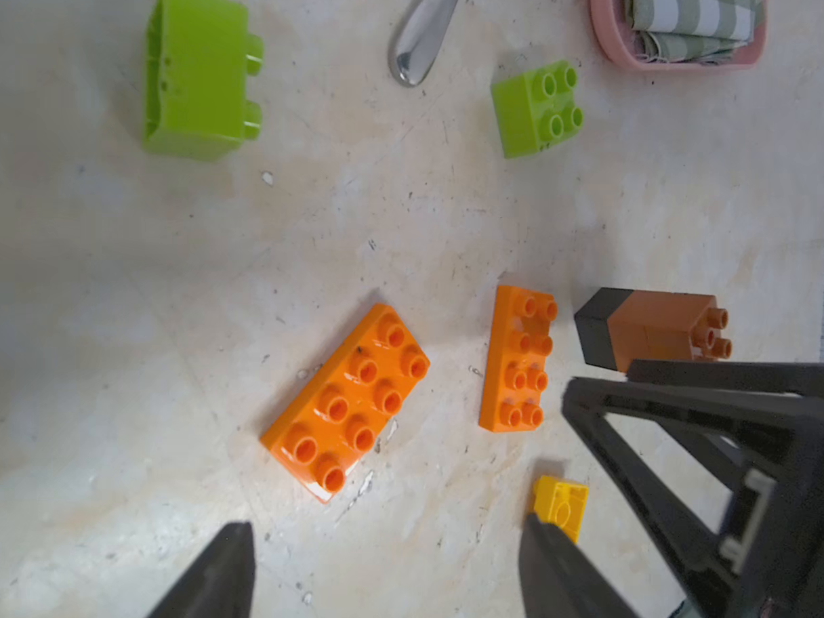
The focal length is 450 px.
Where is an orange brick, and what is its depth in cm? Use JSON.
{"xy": [318, 439], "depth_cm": 15.5}
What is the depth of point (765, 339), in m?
0.424
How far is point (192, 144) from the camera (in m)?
0.119
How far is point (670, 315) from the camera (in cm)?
21.6
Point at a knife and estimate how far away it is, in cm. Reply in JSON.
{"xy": [418, 38], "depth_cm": 17.6}
